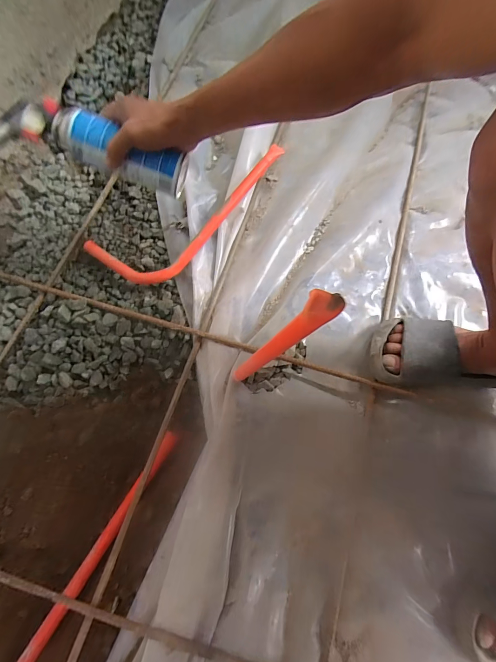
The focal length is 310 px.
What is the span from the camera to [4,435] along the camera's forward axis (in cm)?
46.0

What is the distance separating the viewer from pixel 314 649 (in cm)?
42.7

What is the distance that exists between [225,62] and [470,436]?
3.185ft

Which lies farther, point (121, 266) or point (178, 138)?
point (121, 266)

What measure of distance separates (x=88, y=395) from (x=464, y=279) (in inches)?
28.78

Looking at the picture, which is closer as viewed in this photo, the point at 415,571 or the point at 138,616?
the point at 138,616

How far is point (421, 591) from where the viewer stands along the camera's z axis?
46.8 cm

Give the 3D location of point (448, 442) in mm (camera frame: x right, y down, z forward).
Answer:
(344, 192, 534)

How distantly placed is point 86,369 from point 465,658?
706 millimetres

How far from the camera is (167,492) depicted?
48.8cm

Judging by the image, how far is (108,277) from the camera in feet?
1.94

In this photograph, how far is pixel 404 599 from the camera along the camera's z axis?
464mm

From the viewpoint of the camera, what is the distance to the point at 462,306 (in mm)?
592

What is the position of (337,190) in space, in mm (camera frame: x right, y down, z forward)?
(190, -299, 663)

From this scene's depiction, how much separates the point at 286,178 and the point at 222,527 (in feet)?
2.19

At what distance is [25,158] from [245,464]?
748mm

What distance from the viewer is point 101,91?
71.6 centimetres

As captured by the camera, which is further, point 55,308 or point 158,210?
point 158,210

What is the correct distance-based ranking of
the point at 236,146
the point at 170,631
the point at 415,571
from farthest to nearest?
the point at 236,146
the point at 415,571
the point at 170,631

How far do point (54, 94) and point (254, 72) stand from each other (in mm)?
587

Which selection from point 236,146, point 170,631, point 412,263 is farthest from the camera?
point 236,146

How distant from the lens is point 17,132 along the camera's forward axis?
42.5 centimetres

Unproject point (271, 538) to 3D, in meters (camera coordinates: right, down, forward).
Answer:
(0.036, 0.308, 0.463)
